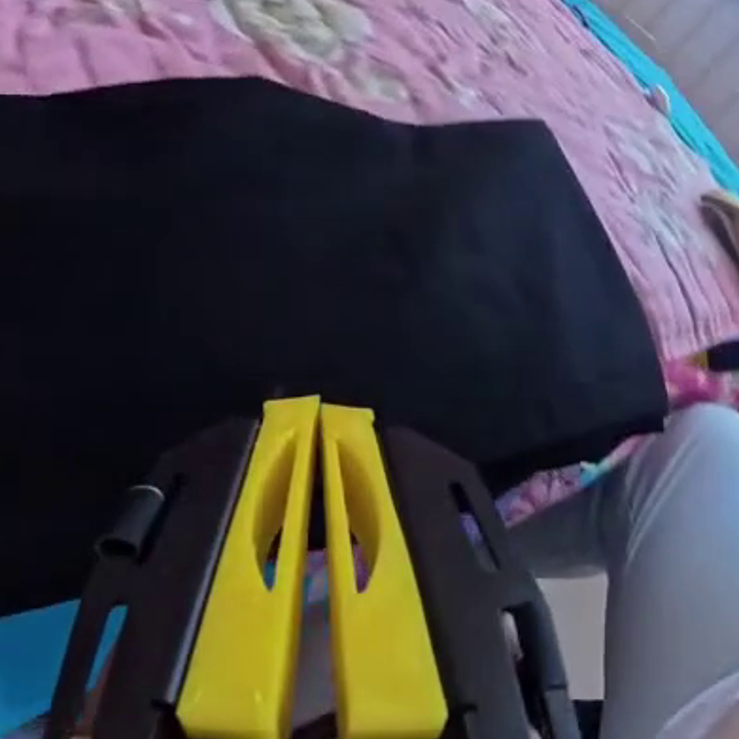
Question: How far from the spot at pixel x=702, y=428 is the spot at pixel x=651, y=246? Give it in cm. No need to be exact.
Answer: ~22 centimetres

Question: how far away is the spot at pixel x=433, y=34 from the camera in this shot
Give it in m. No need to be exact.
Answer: ~0.62 metres

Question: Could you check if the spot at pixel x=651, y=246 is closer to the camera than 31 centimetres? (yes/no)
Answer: no

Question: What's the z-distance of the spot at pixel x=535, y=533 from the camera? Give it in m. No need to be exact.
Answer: ~0.63 metres

